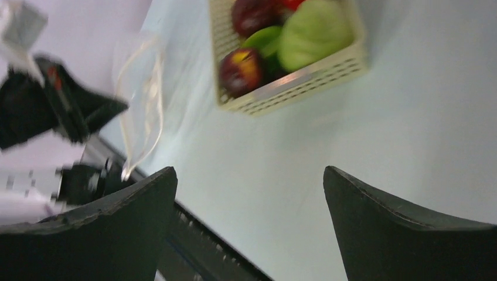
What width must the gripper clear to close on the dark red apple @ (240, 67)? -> Around 6.6 cm, I'd say.
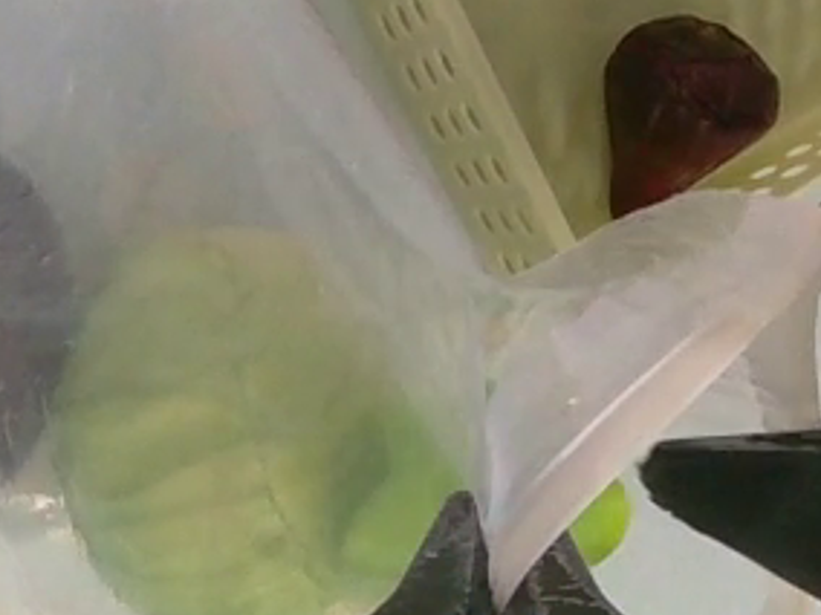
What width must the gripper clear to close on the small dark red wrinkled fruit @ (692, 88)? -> Around 5.0 cm, I'd say.
